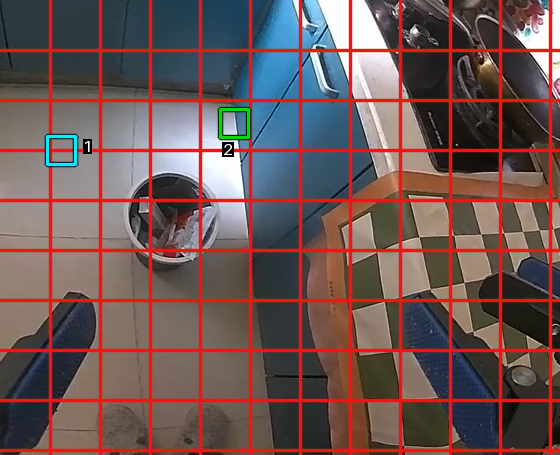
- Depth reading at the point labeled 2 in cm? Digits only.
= 137.2
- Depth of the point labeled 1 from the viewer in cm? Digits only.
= 104.9
